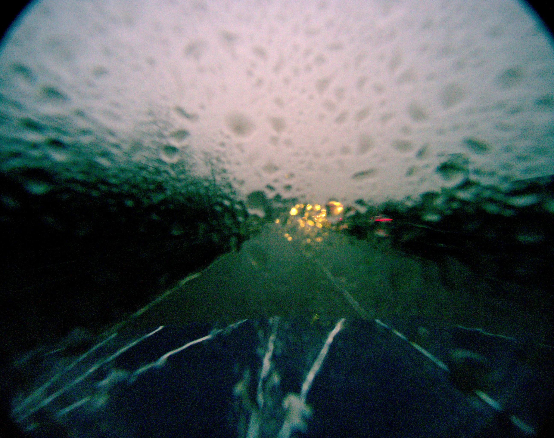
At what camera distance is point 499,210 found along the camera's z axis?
19.2 meters

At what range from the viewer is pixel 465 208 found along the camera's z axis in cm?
2142

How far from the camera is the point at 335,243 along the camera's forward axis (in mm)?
12312

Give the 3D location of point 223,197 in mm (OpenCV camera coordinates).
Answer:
(-11872, -5137, 41961)

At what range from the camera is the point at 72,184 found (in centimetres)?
1673

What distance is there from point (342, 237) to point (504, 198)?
53.7 ft

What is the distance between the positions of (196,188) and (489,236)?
6805 cm

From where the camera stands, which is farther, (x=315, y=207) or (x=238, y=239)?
(x=238, y=239)

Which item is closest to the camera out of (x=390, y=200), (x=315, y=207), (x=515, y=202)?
(x=315, y=207)

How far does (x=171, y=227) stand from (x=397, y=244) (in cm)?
2756

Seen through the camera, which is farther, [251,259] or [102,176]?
[102,176]

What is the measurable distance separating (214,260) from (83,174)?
19138 millimetres

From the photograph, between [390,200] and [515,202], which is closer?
[515,202]

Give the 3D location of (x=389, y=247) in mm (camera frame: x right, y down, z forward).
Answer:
(5715, 1366, 9957)

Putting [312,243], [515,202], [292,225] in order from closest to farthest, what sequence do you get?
[292,225] → [312,243] → [515,202]

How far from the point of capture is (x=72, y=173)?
54.8ft

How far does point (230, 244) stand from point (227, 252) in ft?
9.84

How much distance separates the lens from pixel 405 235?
31.4ft

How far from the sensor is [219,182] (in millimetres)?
41592

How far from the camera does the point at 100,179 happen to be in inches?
699

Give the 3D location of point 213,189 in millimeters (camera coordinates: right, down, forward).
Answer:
(-13789, -6729, 41636)

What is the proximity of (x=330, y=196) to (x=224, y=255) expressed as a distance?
7010 mm

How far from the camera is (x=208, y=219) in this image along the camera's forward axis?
1373 inches
